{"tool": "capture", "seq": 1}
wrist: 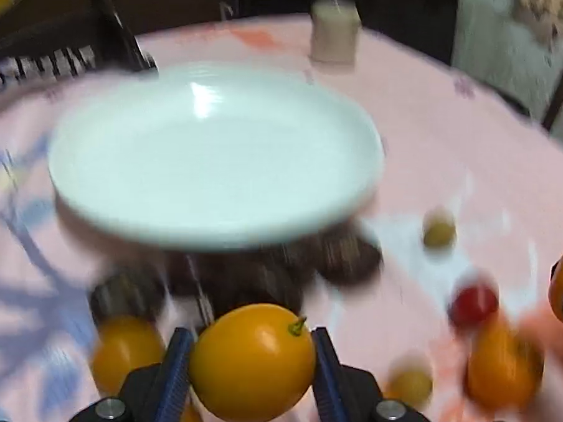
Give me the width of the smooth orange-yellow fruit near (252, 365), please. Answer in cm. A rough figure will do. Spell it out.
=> Four centimetres
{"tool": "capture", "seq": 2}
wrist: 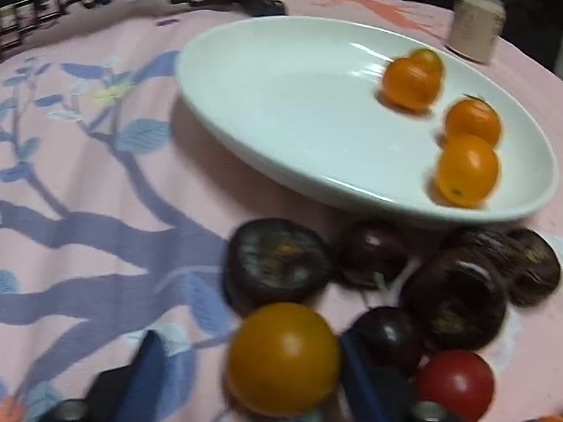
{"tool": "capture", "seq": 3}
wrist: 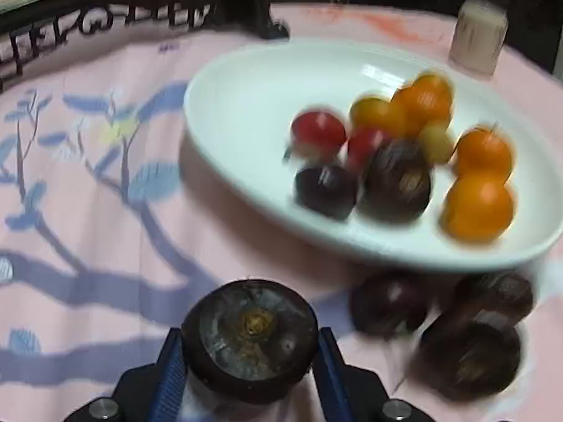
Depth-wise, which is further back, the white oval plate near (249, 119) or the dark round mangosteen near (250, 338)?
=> The white oval plate
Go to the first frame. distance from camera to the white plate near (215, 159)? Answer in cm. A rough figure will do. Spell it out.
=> Thirty centimetres
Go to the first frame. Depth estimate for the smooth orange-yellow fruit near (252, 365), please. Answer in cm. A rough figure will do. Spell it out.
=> Ten centimetres
